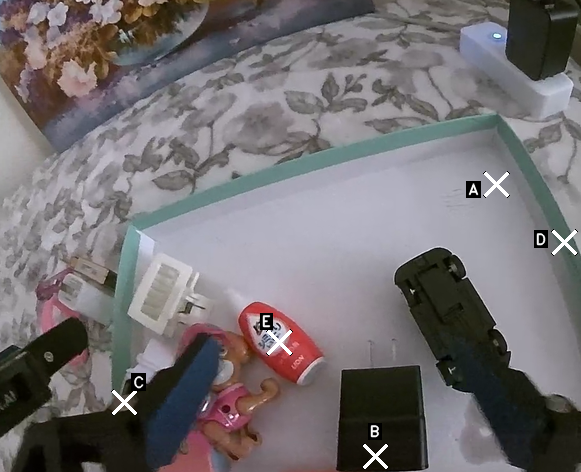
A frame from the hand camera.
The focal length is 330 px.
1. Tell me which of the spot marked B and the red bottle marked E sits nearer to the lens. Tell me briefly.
The spot marked B, it seems.
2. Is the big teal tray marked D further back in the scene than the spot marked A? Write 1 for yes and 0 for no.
0
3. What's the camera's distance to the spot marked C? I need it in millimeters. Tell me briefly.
Depth: 72 mm.
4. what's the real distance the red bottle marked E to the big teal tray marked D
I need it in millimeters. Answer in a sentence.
I'd say 168 mm.
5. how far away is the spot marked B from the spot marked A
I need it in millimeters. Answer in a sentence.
I get 178 mm.
